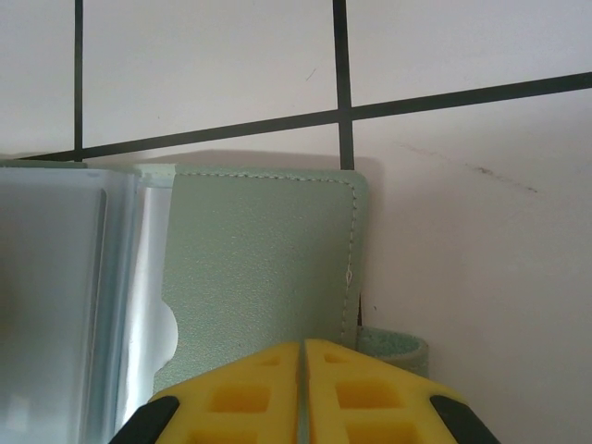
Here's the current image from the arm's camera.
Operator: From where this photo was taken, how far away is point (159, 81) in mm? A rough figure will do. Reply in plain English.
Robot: Point (159, 81) sits about 125 millimetres away.
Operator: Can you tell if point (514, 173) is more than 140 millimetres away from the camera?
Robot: No
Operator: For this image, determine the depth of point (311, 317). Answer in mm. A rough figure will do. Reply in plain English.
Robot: It's 98 millimetres away.
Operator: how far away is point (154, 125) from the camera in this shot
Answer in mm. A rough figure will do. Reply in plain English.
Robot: 125 millimetres, roughly.
